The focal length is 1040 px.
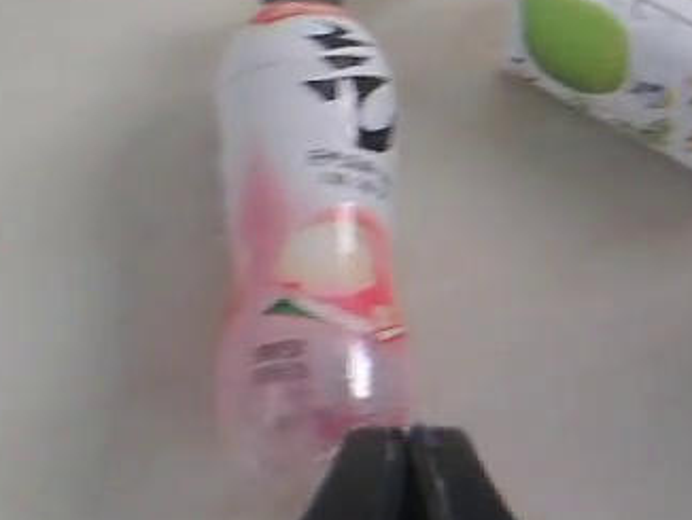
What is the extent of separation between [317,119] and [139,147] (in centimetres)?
9.8

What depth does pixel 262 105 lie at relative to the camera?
360mm

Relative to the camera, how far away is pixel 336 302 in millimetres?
331

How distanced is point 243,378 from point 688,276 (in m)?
0.189

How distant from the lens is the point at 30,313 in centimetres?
39.4

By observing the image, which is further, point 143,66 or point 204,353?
point 143,66

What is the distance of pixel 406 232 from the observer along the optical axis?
1.350 feet

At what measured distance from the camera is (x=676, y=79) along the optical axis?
0.382 meters

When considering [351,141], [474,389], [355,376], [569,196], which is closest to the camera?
[355,376]

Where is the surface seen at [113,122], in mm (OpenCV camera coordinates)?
(-93, -56, 427)

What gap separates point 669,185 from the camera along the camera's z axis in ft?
1.391

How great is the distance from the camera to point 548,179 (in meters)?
0.423

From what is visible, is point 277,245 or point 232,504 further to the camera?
point 232,504

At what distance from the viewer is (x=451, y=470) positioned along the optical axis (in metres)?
0.104

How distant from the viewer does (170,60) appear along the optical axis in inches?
17.30

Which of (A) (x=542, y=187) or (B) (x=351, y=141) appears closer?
(B) (x=351, y=141)

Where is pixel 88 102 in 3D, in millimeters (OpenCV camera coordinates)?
(-104, -64, 430)

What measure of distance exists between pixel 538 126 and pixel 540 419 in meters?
0.125

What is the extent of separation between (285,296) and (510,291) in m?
0.109

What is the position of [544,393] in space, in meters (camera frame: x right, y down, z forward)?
(0.074, 0.050, 0.387)

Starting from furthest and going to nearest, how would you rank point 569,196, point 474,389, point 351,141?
point 569,196
point 474,389
point 351,141

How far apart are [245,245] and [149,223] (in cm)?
7.4

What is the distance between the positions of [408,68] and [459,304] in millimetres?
109
